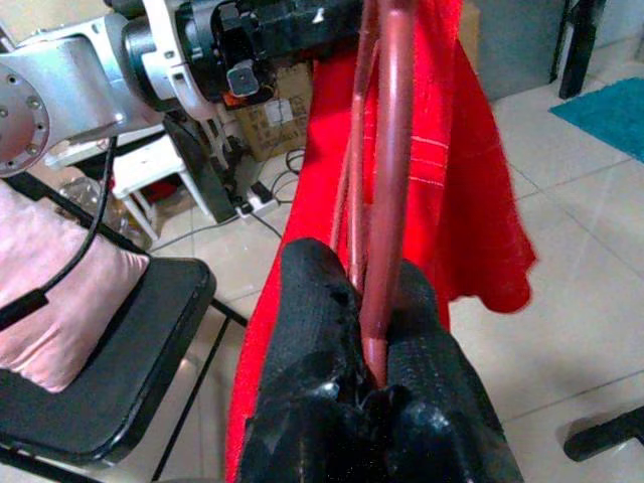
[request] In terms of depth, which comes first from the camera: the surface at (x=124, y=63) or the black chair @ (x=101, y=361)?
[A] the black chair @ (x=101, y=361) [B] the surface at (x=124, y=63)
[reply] B
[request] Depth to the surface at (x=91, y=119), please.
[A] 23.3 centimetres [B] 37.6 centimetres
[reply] A
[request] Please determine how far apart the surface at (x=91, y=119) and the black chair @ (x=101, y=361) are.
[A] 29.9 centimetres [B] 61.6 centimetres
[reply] B
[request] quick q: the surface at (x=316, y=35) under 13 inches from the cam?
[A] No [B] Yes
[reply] B
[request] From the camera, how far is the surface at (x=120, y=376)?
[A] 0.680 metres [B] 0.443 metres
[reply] A
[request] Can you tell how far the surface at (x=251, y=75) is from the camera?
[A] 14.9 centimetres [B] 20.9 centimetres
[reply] B
